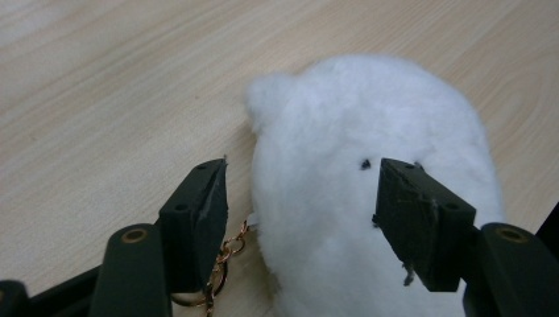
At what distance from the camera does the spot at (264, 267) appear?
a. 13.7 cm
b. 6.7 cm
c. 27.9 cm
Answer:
a
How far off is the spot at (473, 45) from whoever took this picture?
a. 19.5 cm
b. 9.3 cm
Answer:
a
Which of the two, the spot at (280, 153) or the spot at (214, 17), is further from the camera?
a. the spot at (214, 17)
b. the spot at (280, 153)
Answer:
a
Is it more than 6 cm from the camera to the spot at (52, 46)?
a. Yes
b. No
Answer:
a
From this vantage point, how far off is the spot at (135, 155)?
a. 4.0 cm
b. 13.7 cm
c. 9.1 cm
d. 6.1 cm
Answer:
b
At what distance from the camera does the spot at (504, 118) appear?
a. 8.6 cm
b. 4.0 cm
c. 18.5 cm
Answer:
c
